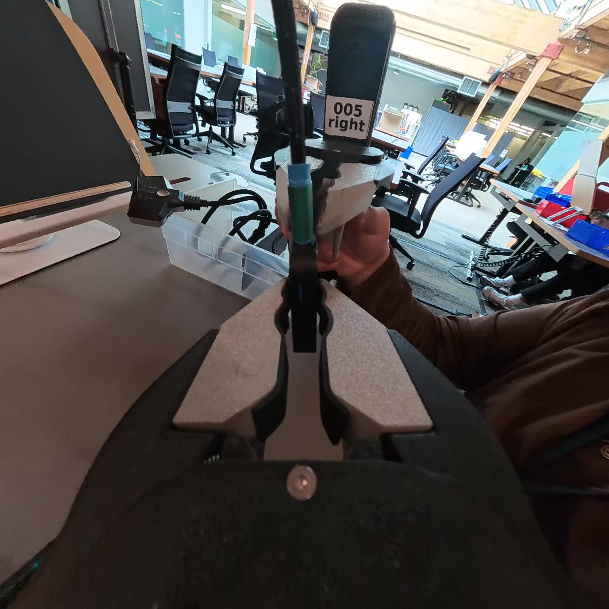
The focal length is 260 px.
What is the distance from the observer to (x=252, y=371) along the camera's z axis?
78mm

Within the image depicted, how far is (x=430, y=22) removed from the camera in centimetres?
469.9

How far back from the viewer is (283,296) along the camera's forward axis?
0.115 metres

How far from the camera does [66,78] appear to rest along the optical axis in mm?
318

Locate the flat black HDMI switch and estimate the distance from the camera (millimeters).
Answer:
(303, 329), 131 millimeters

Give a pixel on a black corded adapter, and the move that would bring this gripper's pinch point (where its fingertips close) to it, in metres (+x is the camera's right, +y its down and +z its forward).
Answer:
(154, 201), offset (-0.192, -0.118, 0.176)

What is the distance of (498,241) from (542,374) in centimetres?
441.5

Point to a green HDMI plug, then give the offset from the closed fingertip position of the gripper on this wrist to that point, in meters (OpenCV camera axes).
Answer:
[298,211], offset (-0.003, -0.027, -0.039)

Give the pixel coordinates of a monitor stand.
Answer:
[49, 237]

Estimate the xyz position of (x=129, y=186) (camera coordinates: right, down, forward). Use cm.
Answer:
(-25.7, -17.3, 37.6)

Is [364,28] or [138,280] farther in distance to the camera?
[138,280]

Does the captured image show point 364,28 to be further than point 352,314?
Yes

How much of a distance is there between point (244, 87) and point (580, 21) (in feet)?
17.028

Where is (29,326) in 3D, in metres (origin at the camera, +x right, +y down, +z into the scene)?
(-0.307, 0.024, 0.285)

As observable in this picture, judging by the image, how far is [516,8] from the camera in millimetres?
4199

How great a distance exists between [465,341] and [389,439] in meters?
0.398

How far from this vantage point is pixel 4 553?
0.167 m

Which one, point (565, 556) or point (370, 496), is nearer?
point (370, 496)

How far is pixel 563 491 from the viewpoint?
8.66 inches

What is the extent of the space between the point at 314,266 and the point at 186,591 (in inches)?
4.07

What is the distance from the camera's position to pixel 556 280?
6.243 ft
